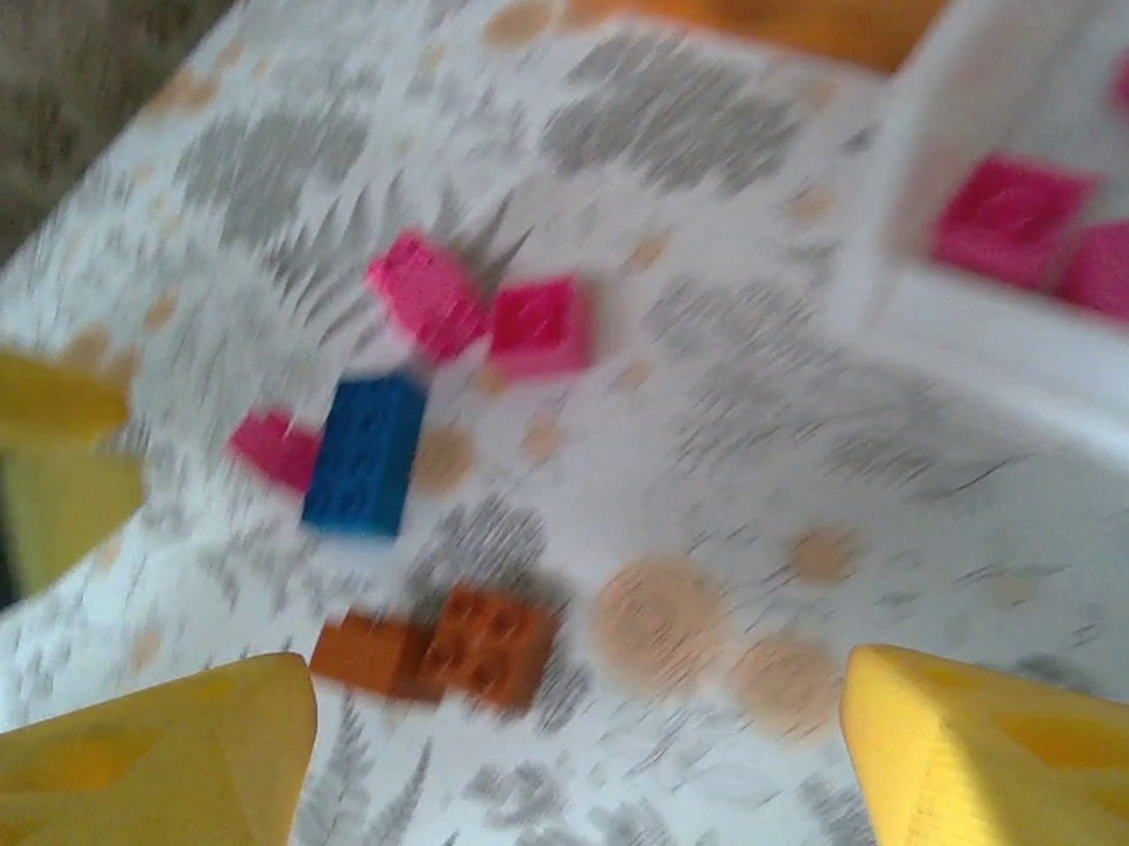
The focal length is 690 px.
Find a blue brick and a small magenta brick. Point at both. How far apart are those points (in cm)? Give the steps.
Blue brick: pixel (362, 474), depth ≈ 25.1 cm
Small magenta brick: pixel (538, 321), depth ≈ 25.2 cm
Difference in the image plane ≈ 8.5 cm
Depth difference = 25.2 − 25.1 = 0.1 cm
Straight-line distance = √(difference in the image plane² + depth difference²) = √(8.5² + 0.1²) = 8.5 cm
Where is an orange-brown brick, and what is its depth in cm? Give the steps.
Location: (491, 644)
Edges: (438, 627), (544, 667)
Span in the image = √((544 − 438)² + (667 − 627)²) = 113 px
Physical span ≈ 3.5 cm
Depth = focal length × physical span / span in the image = 690 × 3.5 / 113 = 21.4 cm
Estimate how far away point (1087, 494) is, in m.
0.19
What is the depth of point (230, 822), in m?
0.07
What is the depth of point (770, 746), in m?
0.19
